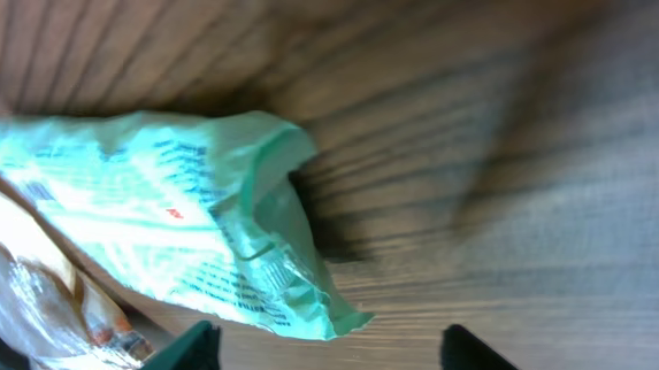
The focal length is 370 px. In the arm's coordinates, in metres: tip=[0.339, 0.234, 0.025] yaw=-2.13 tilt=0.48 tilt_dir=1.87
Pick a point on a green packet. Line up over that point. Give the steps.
Green packet: at (161, 187)
Where the gripper would land: (373, 247)
Offset right in the picture: about -0.047 m
Offset up in the picture: about 0.033 m
Picture right, in the arm's axes = (cos(yaw), sin(yaw)) = (cos(-2.13), sin(-2.13)) = (-0.531, -0.848)
Picture up, in the arm's axes = (-sin(yaw), cos(yaw)) = (0.848, -0.531)
Move = offset right * picture right + offset up * picture up = -0.047 * (-0.531, -0.848) + 0.033 * (0.848, -0.531) = (0.053, 0.022) m
Target = tip + move = (0.339, 0.234) + (0.053, 0.022) = (0.392, 0.256) m
Length of the move = sqrt(0.053^2 + 0.022^2) = 0.057 m
Lined up already (within 0.02 m)? 0.057 >= 0.02, so no
